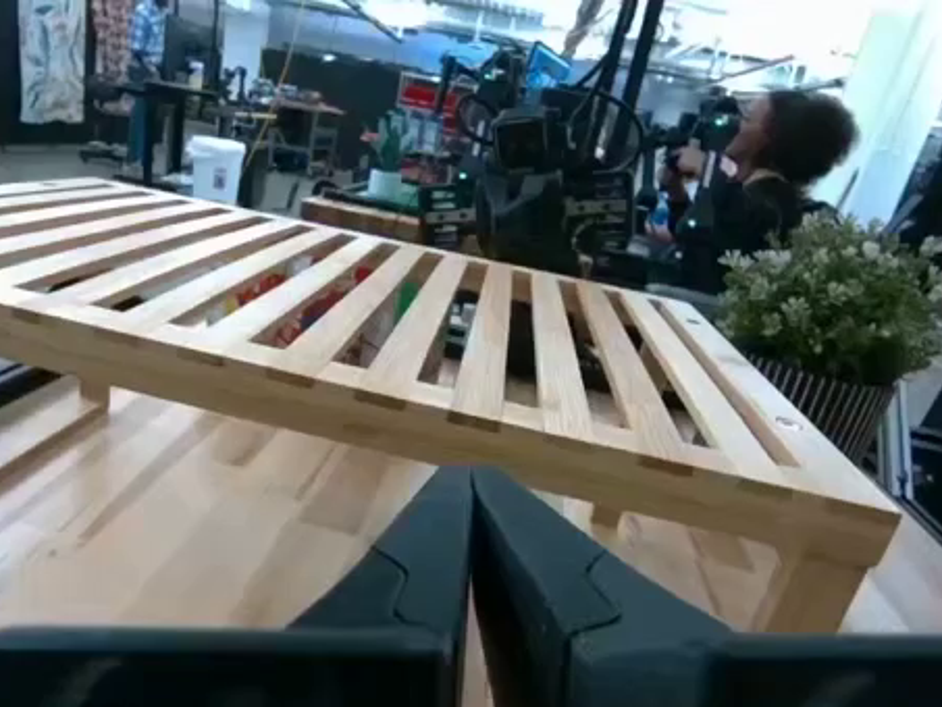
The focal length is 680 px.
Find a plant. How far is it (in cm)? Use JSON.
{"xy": [832, 300], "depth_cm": 51.5}
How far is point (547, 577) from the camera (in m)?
0.068
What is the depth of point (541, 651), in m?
0.068
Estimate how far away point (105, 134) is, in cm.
418.9
